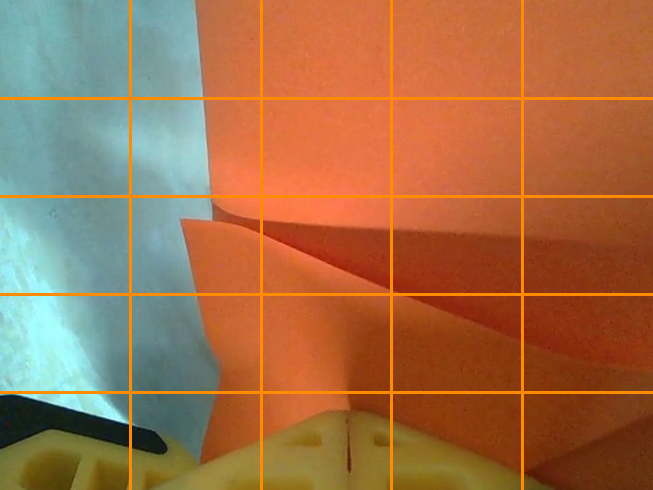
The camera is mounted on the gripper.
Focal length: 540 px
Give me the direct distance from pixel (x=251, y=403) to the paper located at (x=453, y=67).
3.2 inches.

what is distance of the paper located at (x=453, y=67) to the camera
2.6 inches.

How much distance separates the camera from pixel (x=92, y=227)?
6.4 inches.

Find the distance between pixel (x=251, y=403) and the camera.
4.5 inches.

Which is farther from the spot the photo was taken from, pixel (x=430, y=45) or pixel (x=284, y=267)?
Pixel (x=284, y=267).

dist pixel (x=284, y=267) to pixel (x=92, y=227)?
3.6 inches.

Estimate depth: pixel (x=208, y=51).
4.0 inches.

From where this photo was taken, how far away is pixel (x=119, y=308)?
6.3 inches.

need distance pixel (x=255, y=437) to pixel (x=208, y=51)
3.1 inches.

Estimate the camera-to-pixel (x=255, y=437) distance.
4.5 inches.

